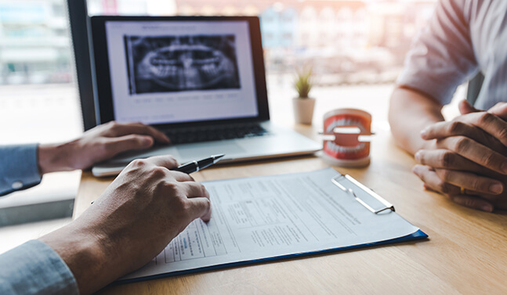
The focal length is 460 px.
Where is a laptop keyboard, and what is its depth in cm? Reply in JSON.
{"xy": [215, 133], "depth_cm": 67.2}
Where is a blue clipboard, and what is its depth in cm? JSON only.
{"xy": [342, 185], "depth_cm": 48.5}
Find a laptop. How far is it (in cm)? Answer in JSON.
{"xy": [188, 87], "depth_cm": 69.8}
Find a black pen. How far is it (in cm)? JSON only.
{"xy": [197, 164], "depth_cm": 46.2}
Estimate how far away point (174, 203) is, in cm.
37.6
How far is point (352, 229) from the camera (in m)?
0.396
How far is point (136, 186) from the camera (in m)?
0.382
